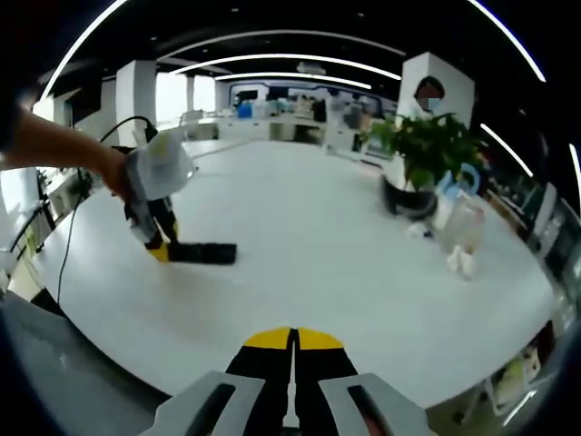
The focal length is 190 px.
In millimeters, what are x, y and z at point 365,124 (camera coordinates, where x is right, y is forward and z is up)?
(1180, 2547, 1766)

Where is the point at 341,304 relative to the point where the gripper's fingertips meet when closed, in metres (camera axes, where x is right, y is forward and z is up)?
(0.056, 0.113, -0.039)

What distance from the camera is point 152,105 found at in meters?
2.941

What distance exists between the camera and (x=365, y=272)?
28.9 cm

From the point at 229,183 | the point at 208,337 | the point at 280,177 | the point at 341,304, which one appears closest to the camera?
the point at 208,337

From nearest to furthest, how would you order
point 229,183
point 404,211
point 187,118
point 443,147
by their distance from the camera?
1. point 443,147
2. point 404,211
3. point 229,183
4. point 187,118

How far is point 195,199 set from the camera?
1.418 feet

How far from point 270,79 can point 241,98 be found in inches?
42.97

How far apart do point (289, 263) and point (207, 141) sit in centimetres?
111.5

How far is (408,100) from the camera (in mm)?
2219

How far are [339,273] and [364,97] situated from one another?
19.380 ft

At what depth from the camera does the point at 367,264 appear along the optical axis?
0.302 meters

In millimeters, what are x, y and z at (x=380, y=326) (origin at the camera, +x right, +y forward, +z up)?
(117, 212, -121)

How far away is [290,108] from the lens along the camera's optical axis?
4081 millimetres

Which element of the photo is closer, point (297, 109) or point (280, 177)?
point (280, 177)

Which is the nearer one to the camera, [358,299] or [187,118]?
[358,299]

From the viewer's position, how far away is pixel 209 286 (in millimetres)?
244

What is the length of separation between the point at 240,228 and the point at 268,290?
150mm

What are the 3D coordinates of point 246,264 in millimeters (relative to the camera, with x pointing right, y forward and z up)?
(-69, 284, -45)

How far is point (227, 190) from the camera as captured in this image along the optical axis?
47.9cm

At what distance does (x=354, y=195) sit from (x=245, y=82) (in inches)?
248.69

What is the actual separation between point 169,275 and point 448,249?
56.6 centimetres

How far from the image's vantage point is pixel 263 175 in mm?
571

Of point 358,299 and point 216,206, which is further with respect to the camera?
point 216,206

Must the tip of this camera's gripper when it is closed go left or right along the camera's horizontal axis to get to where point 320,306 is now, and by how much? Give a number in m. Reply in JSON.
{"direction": "right", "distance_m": 0.026}

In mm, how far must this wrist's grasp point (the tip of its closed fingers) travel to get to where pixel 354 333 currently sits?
122

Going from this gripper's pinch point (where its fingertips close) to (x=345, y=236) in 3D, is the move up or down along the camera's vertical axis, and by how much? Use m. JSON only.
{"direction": "up", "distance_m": 0.052}
